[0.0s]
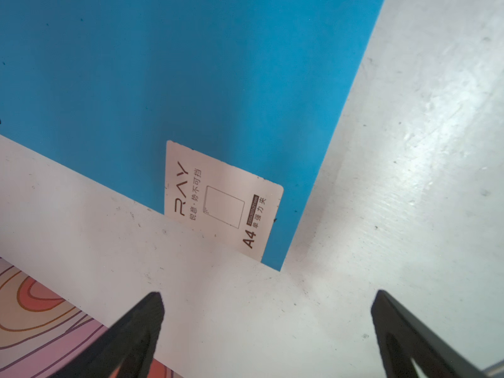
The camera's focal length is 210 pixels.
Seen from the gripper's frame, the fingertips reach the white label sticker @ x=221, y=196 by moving 1.0 inches left, 0.9 inches up and 2.2 inches forward.
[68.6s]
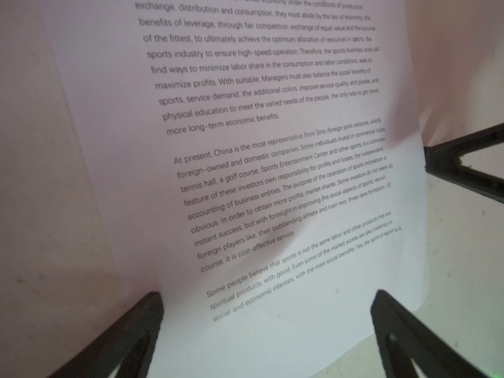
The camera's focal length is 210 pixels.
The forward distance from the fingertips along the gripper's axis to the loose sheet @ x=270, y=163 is 1.9 inches.
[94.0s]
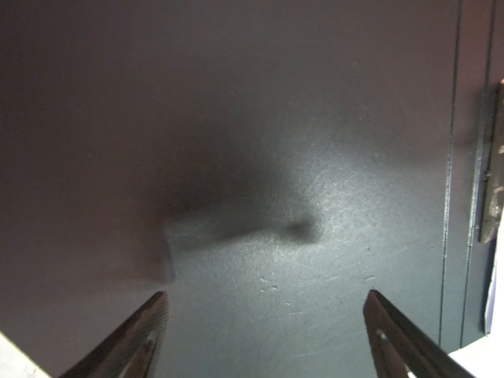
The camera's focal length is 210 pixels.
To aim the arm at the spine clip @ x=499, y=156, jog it 5.3 inches right and 1.9 inches up.
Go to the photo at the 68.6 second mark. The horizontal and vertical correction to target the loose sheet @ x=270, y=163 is 0.2 inches right and 1.8 inches up.
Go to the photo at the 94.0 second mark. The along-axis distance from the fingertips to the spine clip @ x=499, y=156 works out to 2.0 inches.
